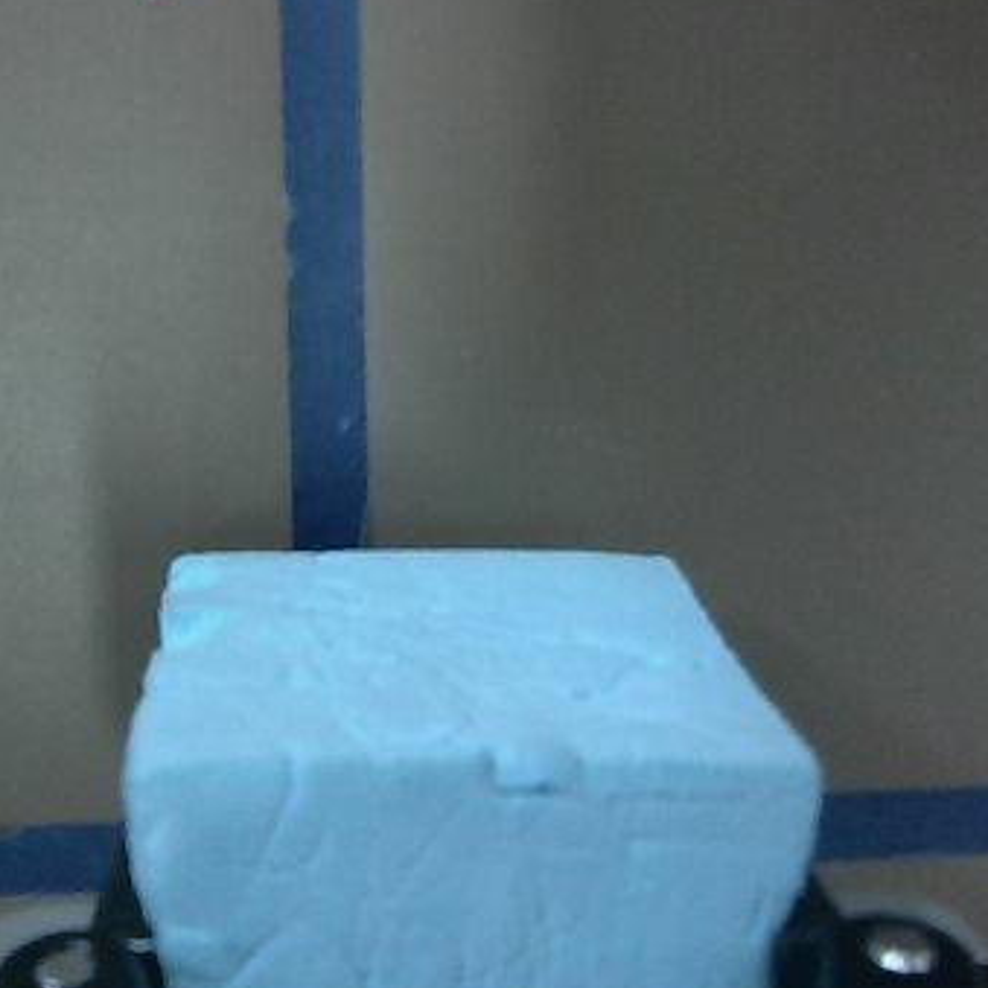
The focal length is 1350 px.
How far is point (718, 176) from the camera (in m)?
0.17
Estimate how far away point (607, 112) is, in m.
0.17
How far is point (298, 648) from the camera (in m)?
0.13
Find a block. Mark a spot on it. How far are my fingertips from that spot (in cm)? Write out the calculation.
Where the fingertips would meet: pixel (433, 822), depth: about 16.0 cm
Block: pixel (473, 791), depth: about 11.5 cm
Forward = object depth - fingertip depth = 11.5 - 16.0 = -4.5 cm
Right of the fingertips: about 0.0 cm
Down from the fingertips: about -1.9 cm
Total distance = sqrt(forward^2 + right^2 + down^2) = sqrt((-4.5)^2 + 0.0^2 + (-1.9)^2) = 4.9 cm
